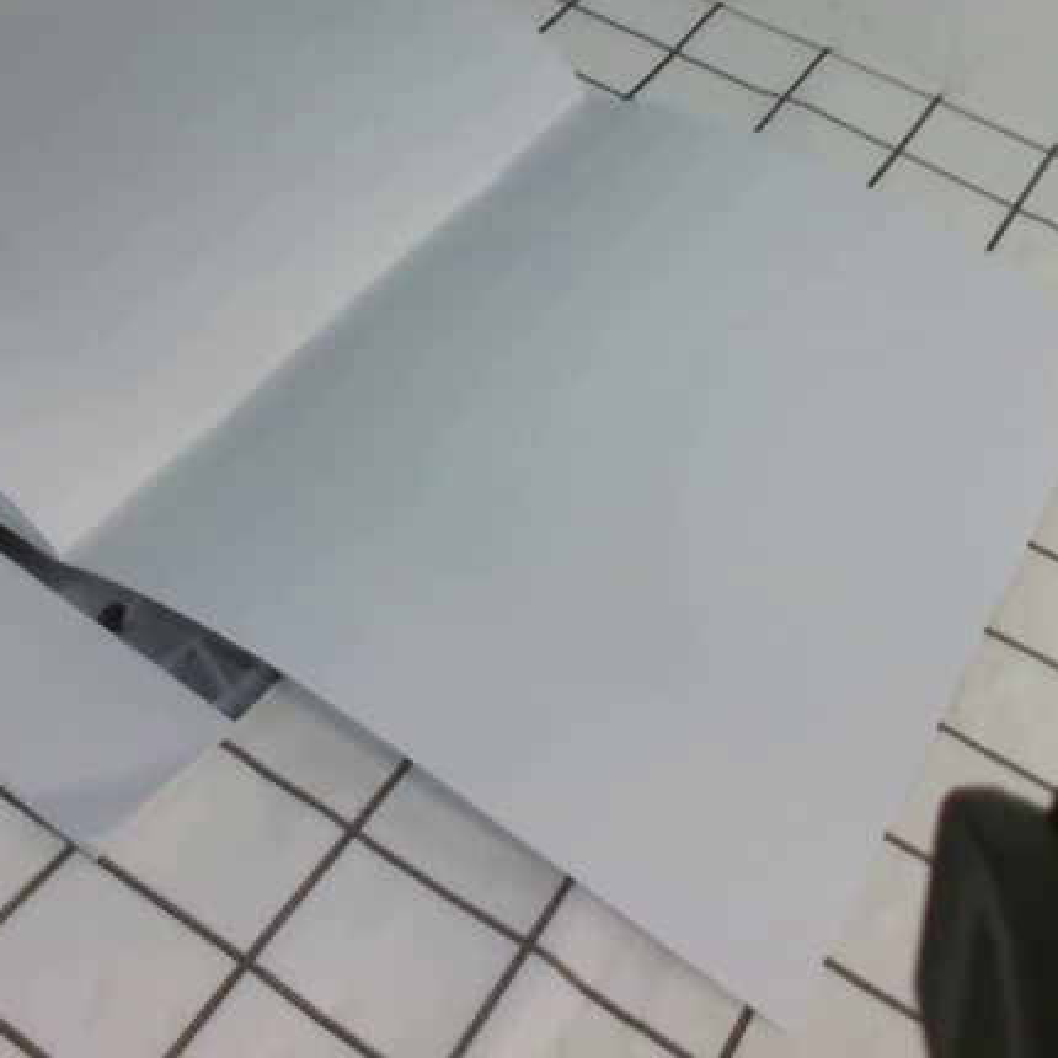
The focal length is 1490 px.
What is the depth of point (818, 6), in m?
0.608
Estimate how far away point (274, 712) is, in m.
0.371
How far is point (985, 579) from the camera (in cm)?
42.9
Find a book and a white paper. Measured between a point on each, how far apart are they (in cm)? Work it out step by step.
Book: pixel (569, 429), depth ≈ 44.2 cm
White paper: pixel (640, 510), depth ≈ 42.5 cm
Offset across the image ≈ 3.1 cm
Depth offset = 44.2 − 42.5 = 1.7 cm
Straight-line distance = √(offset across the image² + depth offset²) = √(3.1² + 1.7²) = 3.5 cm
